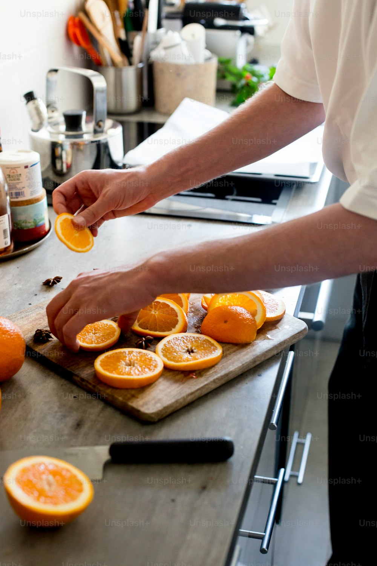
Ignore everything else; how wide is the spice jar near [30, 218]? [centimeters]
A grasp on the spice jar near [30, 218] requires a jaw opening of about 6.8cm.
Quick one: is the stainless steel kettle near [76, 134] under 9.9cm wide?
No.
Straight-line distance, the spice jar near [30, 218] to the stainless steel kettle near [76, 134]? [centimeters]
Measured in 3D, the distance from the spice jar near [30, 218] to the stainless steel kettle near [76, 134] is 22.0cm.
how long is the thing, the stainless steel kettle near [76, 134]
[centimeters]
End to end, the stainless steel kettle near [76, 134] spans about 25.1cm.
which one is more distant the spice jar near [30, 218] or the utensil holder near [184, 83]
Between the utensil holder near [184, 83] and the spice jar near [30, 218], the one that lies farther from the camera is the utensil holder.
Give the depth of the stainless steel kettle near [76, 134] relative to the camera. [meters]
The distance from the camera to the stainless steel kettle near [76, 134] is 1.529m.
